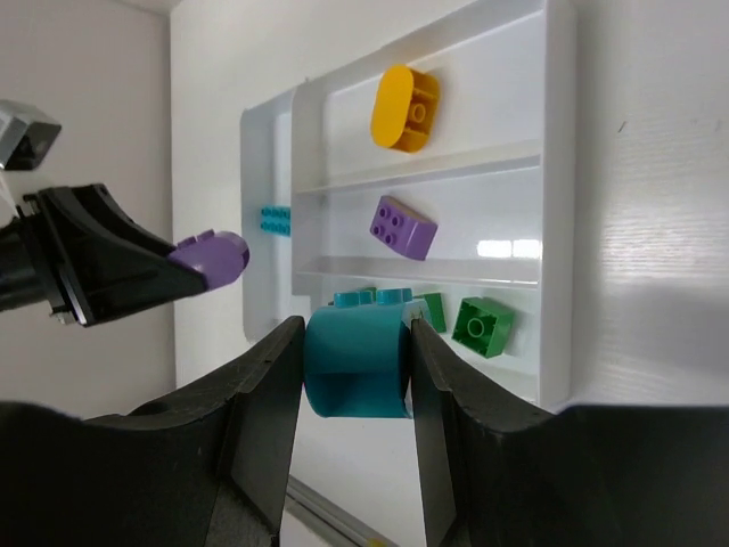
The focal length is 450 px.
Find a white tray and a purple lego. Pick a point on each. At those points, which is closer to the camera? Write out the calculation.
White tray: at (492, 177), depth ≈ 31.7 cm
Purple lego: at (399, 227), depth ≈ 35.8 cm
Comparison: 31.7 < 35.8
Closer: white tray
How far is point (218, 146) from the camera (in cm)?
65.8
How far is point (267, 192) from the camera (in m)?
0.537
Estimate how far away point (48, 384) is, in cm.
70.5
